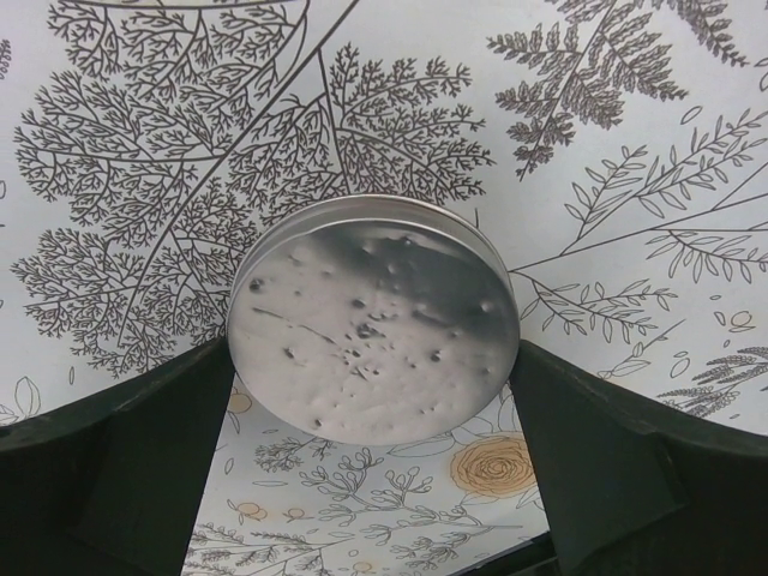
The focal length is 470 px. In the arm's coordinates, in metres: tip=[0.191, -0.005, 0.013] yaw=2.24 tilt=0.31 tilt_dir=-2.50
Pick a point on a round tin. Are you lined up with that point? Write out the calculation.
Round tin: pixel (375, 324)
Where the gripper would land: (370, 349)
Error right in the image ≈ 0.001 m
Error up in the image ≈ 0.019 m
Image right, in the arm's axes = (cos(yaw), sin(yaw)) = (cos(2.24), sin(2.24)) = (-0.620, 0.784)
Image up, in the arm's axes = (-sin(yaw), cos(yaw)) = (-0.784, -0.620)
Move = error right * image right + error up * image up = 0.001 * (-0.620, 0.784) + 0.019 * (-0.784, -0.620) = (-0.016, -0.011) m
New position = tip + move = (0.191, -0.005) + (-0.016, -0.011) = (0.175, -0.016) m
Length of the move = sqrt((-0.016)^2 + (-0.011)^2) = 0.019 m
Lined up (within 0.02 m)? 0.019 < 0.02, so yes
